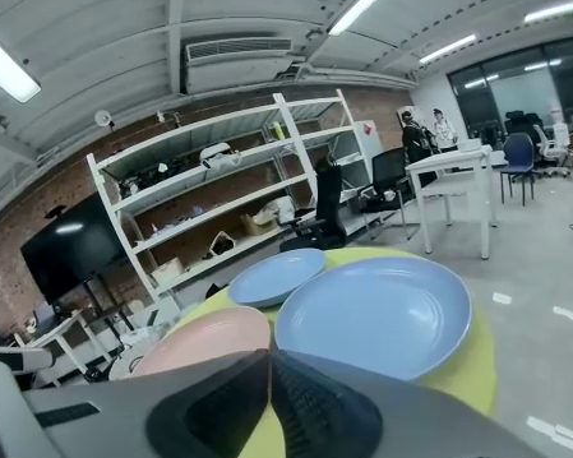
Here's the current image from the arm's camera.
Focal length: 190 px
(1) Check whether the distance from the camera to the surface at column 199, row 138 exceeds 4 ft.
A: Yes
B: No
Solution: A
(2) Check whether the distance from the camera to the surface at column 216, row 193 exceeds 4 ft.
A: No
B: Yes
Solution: B
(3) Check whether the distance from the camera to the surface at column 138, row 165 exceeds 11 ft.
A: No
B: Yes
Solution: A
